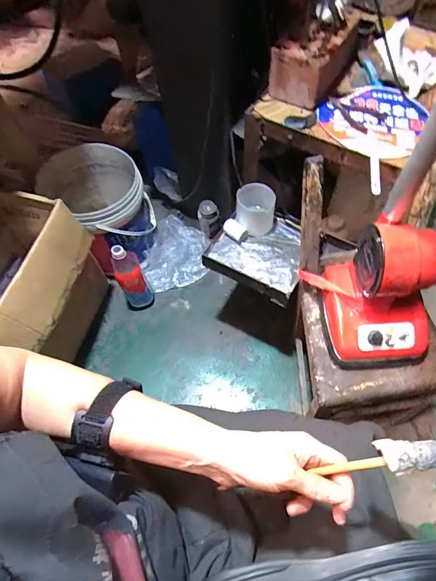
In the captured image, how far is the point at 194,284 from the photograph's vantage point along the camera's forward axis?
106.5 centimetres

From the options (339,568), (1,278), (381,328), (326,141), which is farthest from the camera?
(1,278)

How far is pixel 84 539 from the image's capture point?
24.6cm

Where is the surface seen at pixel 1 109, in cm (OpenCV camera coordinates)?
(-47.8, -39.0, 92.6)

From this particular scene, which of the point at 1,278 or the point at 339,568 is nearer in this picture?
the point at 339,568

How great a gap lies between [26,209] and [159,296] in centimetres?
37.1

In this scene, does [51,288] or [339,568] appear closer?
[339,568]

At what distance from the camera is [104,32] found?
50.94 inches

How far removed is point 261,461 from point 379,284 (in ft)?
1.222

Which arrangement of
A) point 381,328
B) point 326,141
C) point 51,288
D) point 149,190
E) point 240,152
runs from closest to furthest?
1. point 381,328
2. point 326,141
3. point 51,288
4. point 240,152
5. point 149,190

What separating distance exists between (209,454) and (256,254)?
581 millimetres

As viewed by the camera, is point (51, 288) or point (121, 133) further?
point (121, 133)

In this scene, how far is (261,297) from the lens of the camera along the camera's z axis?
3.268ft

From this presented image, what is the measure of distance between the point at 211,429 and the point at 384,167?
24.04 inches

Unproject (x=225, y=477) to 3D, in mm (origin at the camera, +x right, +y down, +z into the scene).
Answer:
(6, 170, 289)

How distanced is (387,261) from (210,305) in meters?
0.590

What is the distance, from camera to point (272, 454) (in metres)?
0.282

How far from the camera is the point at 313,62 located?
2.284 ft

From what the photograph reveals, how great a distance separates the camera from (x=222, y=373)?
3.077 feet

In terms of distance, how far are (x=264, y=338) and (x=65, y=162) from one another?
2.317 feet

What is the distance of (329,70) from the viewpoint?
2.427 feet

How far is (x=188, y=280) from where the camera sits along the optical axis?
1.071 meters

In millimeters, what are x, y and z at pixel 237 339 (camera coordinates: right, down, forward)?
(61, 148, 983)
